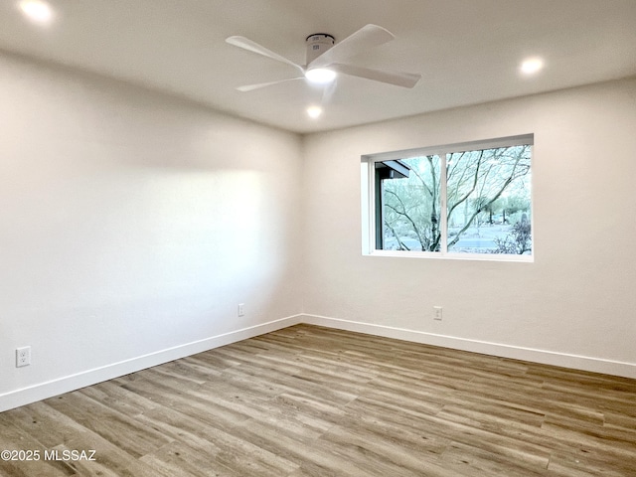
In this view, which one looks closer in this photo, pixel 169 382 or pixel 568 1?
pixel 568 1

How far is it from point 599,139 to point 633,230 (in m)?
0.77

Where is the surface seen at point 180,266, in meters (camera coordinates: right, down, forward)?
(-1.27, 0.26, 3.70)

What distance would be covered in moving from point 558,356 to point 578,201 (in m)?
1.34

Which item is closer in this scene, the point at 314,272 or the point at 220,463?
the point at 220,463

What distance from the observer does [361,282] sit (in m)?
4.61

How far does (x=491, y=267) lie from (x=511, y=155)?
1106mm

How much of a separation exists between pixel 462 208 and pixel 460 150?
59 cm

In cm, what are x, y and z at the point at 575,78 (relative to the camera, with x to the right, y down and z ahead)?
(202, -126, 313)

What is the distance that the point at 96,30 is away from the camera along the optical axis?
237 cm

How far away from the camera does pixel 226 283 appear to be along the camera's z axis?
4.14 m

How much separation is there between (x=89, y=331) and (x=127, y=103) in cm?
184

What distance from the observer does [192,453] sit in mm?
2117

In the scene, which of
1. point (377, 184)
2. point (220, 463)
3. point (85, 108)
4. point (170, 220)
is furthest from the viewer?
point (377, 184)

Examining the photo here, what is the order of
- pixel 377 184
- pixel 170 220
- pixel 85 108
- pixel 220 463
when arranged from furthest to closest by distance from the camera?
pixel 377 184 → pixel 170 220 → pixel 85 108 → pixel 220 463

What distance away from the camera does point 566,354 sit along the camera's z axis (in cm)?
342

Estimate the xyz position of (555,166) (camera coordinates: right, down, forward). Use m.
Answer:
(2.06, -0.62, 3.46)

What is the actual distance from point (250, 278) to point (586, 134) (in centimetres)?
343

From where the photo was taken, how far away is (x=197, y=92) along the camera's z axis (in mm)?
3471

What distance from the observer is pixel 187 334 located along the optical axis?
12.4 feet

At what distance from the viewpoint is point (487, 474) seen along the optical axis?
76.1 inches

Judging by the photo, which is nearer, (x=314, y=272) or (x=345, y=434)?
(x=345, y=434)

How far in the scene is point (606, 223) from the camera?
3.24 m
